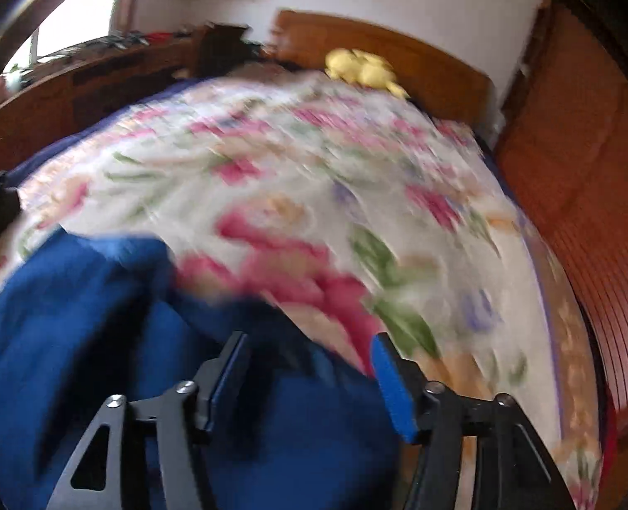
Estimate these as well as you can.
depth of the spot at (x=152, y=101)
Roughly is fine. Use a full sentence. Measured from the camera, the spot at (x=152, y=101) is 702 millimetres away.
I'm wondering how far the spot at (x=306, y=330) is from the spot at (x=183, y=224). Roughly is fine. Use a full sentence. A string stretched from the spot at (x=183, y=224) to the spot at (x=306, y=330) would measure 218 millimetres.
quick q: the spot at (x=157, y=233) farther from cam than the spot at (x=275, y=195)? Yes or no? No
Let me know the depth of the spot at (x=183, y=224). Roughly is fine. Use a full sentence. The distance between the lens and the spot at (x=183, y=224) is 314 millimetres.
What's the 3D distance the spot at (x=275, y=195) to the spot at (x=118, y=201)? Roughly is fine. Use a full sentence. The estimated distance from the spot at (x=118, y=201) to the spot at (x=275, y=195) is 271 millimetres.
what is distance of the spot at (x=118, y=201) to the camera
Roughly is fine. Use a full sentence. The spot at (x=118, y=201) sits 329 millimetres from the camera.
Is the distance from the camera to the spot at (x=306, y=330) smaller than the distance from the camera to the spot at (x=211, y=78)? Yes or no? Yes
